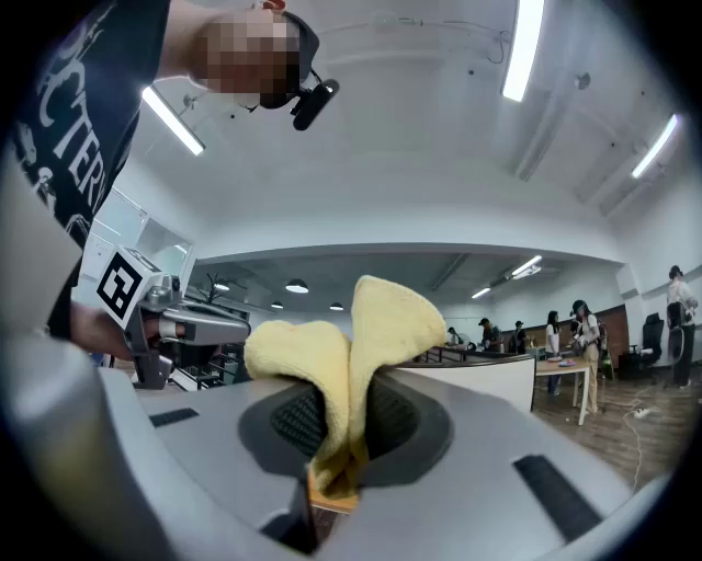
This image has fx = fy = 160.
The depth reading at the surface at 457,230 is 1.62 m.
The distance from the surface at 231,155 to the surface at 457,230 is 3.64 m.
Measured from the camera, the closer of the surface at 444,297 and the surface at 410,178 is the surface at 410,178.
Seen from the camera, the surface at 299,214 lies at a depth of 2.02 m.
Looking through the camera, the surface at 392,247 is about 1.76 m away.
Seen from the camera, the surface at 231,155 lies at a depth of 2.07 m.
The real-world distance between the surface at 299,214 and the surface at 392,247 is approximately 1.25 m.
